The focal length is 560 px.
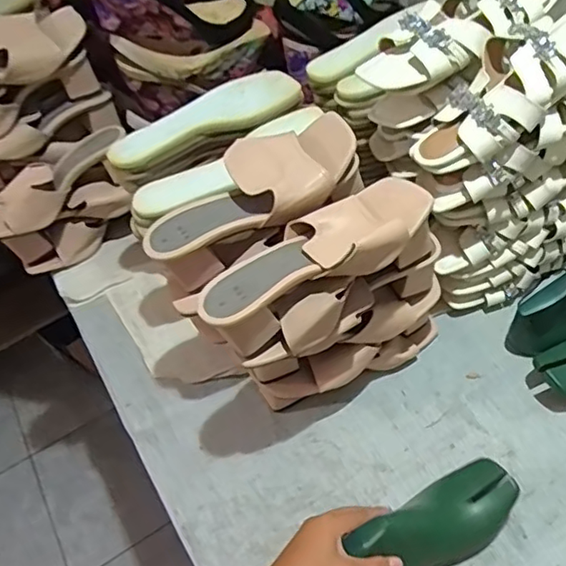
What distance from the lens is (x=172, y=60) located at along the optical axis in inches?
33.16

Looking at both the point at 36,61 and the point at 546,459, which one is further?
the point at 36,61

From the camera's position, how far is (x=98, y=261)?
90.9 centimetres

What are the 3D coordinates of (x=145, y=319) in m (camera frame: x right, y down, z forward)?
(-0.182, 0.056, 0.833)

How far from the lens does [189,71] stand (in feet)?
2.83

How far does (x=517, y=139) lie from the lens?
0.56m

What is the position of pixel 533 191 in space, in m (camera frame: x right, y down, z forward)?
(0.291, -0.105, 0.624)

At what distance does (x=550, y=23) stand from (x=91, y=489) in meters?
1.41

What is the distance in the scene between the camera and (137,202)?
2.208 ft

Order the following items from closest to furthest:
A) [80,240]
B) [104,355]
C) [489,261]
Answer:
1. [489,261]
2. [104,355]
3. [80,240]

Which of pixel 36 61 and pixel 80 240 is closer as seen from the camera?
pixel 36 61

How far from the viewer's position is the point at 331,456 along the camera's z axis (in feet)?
2.10

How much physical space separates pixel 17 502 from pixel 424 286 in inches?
52.08

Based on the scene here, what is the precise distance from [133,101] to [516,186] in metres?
0.57

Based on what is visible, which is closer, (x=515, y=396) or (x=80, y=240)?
(x=515, y=396)

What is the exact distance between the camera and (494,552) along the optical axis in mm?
530

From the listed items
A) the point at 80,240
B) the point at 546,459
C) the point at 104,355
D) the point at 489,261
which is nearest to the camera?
the point at 546,459

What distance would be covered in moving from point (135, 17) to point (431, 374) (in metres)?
0.58

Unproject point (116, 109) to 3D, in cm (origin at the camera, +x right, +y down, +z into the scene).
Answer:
(-23.2, -24.8, 92.2)

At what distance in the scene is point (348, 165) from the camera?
1.926 feet

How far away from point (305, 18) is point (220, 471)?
26.24 inches

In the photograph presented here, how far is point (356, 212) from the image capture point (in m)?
0.55

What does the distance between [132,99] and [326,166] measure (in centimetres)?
43.7
